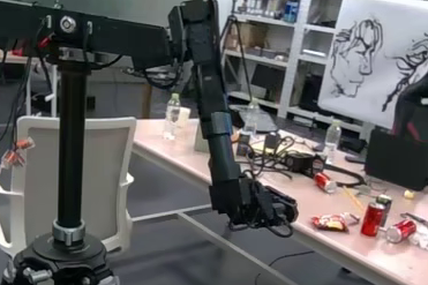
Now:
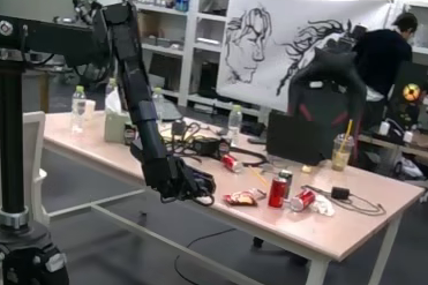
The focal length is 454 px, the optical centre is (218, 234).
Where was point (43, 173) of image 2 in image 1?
[130, 178]
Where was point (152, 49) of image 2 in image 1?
[257, 59]
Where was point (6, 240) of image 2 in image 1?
[56, 257]
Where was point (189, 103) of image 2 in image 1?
[289, 115]
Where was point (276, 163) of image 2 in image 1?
[374, 185]
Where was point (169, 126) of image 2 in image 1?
[262, 138]
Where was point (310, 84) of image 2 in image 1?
[422, 101]
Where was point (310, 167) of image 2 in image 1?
[414, 193]
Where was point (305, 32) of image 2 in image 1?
[419, 45]
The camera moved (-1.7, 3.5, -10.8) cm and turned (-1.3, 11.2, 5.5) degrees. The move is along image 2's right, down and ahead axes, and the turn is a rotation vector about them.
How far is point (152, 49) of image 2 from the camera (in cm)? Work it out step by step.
Match in image 1: (257, 59)
Lens distortion: small
With the camera's turn undone = (257, 59) rotated by (1.3, -11.2, -5.5) degrees = (150, 47)
Parallax in x = 150 - 152 = -2 px, too small to triangulate
Depth by eye: about 676.4 cm
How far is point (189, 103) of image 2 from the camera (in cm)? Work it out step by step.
Match in image 1: (289, 115)
Lens distortion: small
With the camera's turn undone = (289, 115) rotated by (1.3, -11.2, -5.5) degrees = (188, 103)
Parallax in x = 188 - 189 = -1 px, too small to triangulate
Depth by eye: about 688.5 cm
